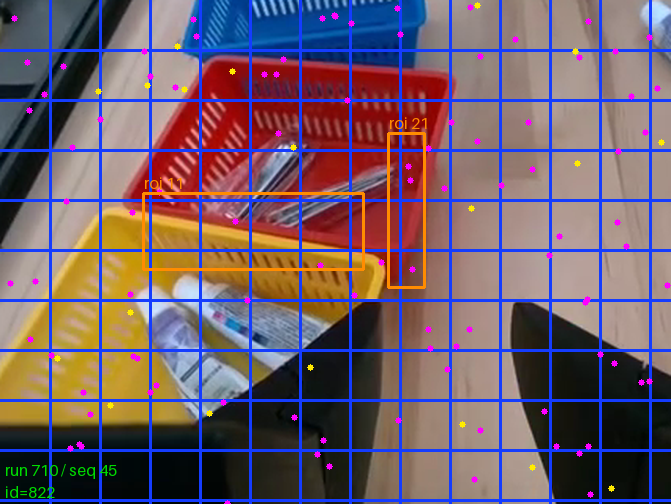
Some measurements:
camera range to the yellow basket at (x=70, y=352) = 24.3 centimetres
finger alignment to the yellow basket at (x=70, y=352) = Left: 17.0 centimetres; down: 7.8 centimetres
